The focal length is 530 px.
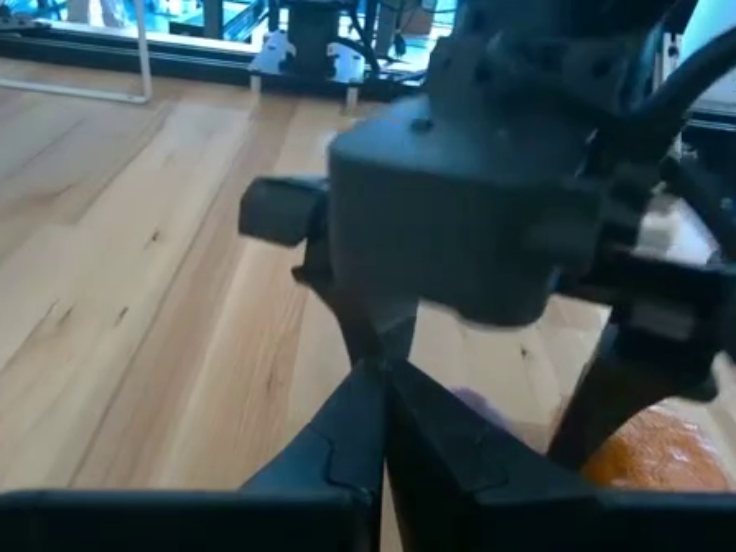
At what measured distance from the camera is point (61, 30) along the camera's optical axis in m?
0.63

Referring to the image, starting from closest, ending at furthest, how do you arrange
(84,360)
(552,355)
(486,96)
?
(486,96) → (84,360) → (552,355)

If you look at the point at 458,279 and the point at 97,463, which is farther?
the point at 97,463

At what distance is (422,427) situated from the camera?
0.07 metres

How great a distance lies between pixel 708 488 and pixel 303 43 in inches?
21.32

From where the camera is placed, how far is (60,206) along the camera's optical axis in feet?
1.14

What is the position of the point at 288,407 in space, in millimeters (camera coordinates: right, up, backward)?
(-36, -59, -237)

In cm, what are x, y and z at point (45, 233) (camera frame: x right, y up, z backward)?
(-20.0, 2.7, -32.0)

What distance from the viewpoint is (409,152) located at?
0.343 feet

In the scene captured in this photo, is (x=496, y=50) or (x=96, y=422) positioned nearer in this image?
(x=496, y=50)

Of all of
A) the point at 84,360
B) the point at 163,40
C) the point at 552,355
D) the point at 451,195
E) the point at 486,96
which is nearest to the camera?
the point at 451,195

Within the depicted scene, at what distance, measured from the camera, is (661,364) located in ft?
0.45

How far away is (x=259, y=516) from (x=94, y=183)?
40.3 centimetres

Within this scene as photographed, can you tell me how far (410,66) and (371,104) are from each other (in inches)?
3.39

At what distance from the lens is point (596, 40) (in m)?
0.13

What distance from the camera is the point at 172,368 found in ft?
0.81

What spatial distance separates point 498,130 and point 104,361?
0.21 m

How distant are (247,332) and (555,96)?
19.2 centimetres

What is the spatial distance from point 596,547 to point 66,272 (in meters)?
0.32

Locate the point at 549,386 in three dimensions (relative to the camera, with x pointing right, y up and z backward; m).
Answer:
(0.091, -0.056, -0.272)

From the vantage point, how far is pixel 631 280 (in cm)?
14.0

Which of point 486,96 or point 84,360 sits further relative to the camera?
point 84,360

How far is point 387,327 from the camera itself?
197 mm
